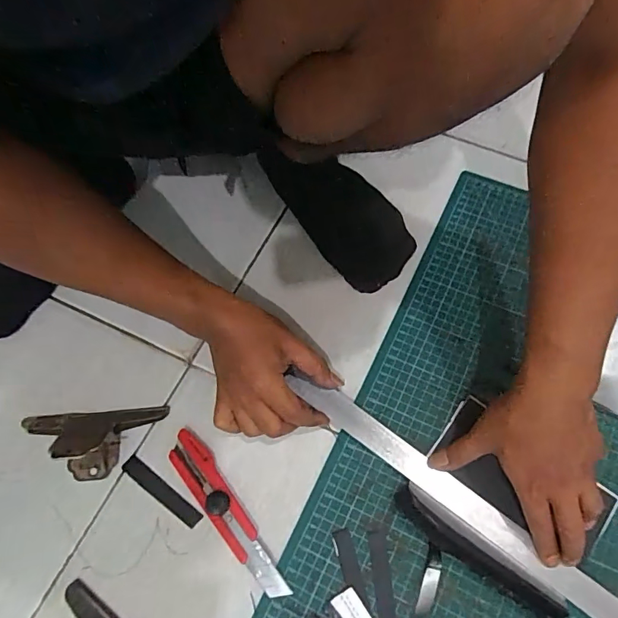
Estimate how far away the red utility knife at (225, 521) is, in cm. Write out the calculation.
Edge pixels: (177, 433), (283, 596)
True span across the view ≈ 17.8 cm
Apparent span = √((283 - 177)² + (596 - 433)²) = 194 px
Focal length ≈ 460 px
Depth = focal length · true span / apparent span = 460 · 17.8 / 194 = 42.2 cm
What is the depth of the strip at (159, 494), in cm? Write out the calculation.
Edge pixels: (126, 460), (197, 523)
True span across the view ≈ 9.0 cm
Apparent span = √((197 - 126)² + (523 - 460)²) = 95 px
Depth = focal length · true span / apparent span = 460 · 9.0 / 95 = 43.6 cm
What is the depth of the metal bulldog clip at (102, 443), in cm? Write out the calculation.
Edge pixels: (21, 424), (169, 413)
True span across the view ≈ 14.0 cm
Apparent span = √((169 - 21)² + (424 - 413)²) = 148 px
Depth = focal length · true span / apparent span = 460 · 14.0 / 148 = 43.5 cm
